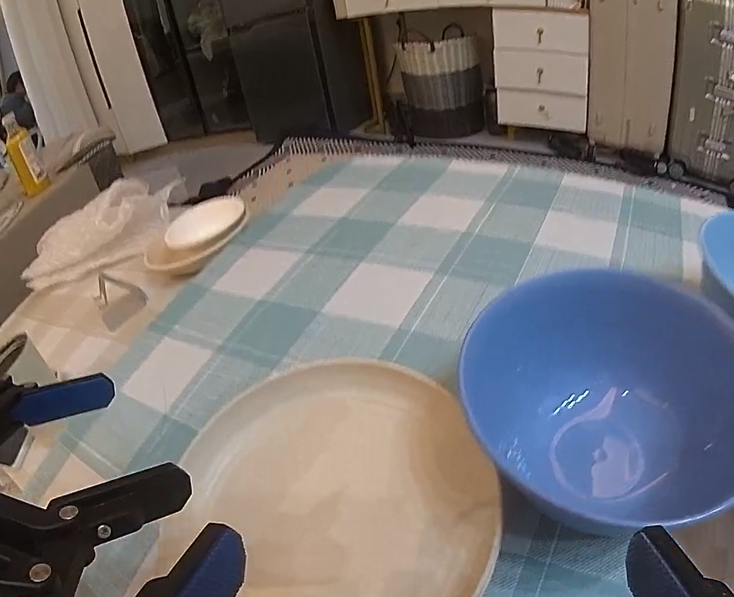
The distance from the camera to the surface at (336, 248) is 51.6 centimeters.
The camera sees the surface at (626, 46) at a depth of 141.2 centimeters.
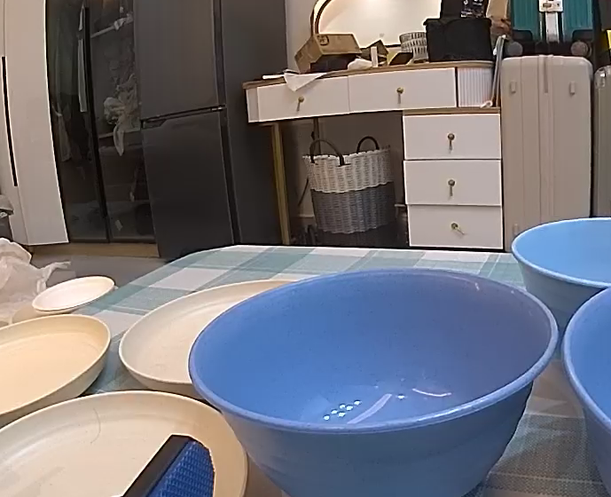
The distance from the camera to the surface at (152, 301) is 65.7 centimeters.
The camera sees the surface at (155, 59) at a depth of 249.9 centimeters.
